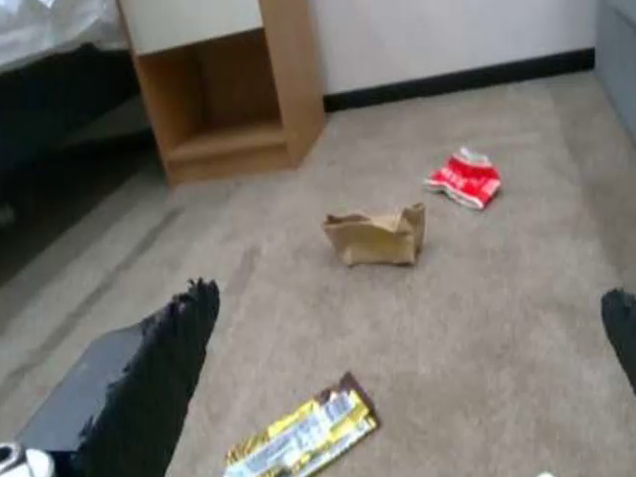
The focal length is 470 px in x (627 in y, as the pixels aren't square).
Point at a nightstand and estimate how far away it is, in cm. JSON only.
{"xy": [218, 27], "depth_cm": 115.7}
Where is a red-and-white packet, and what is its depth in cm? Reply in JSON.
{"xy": [467, 178], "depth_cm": 97.5}
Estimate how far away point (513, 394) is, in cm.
56.0
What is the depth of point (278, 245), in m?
0.959
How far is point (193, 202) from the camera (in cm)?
123.4
